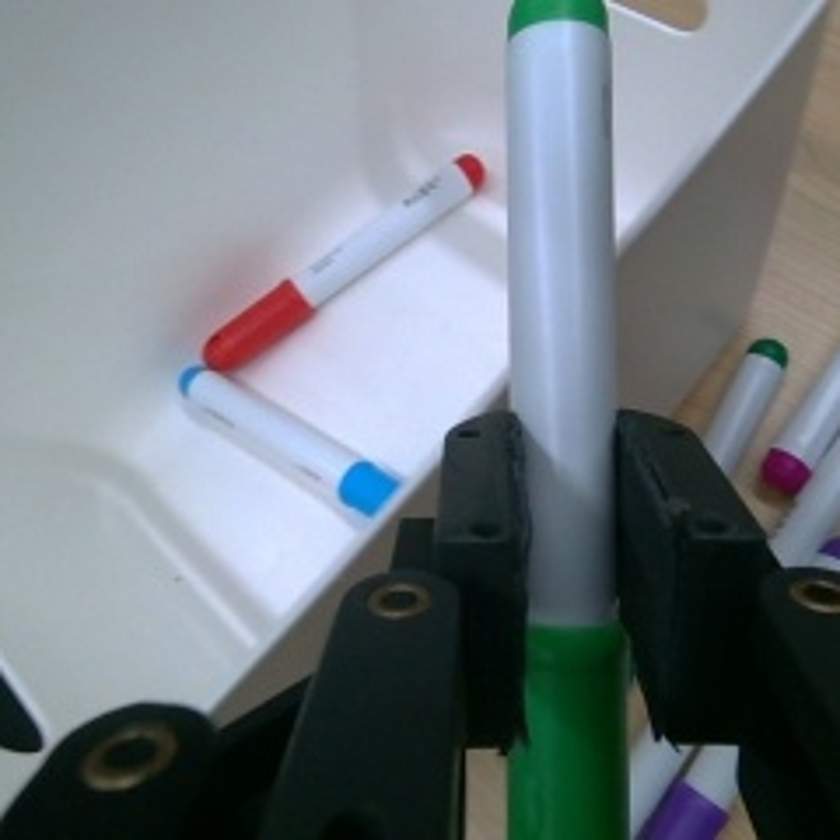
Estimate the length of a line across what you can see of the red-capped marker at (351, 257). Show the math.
Physical size ≈ 13.3 cm
Edge pixels: (207, 365), (479, 162)
Apparent size = √((479 - 207)² + (365 - 162)²) = 339 px
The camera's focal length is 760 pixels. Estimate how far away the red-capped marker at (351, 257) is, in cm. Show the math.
Depth = focal length · physical size / apparent size = 760 · 13.3 / 339 = 29.8 cm
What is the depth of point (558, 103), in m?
0.095
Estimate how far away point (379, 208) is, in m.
0.319
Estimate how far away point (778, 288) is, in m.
0.281
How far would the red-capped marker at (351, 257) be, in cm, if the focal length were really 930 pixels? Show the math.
Depth = focal length · physical size / apparent size = 930 · 13.3 / 339 = 36.5 cm
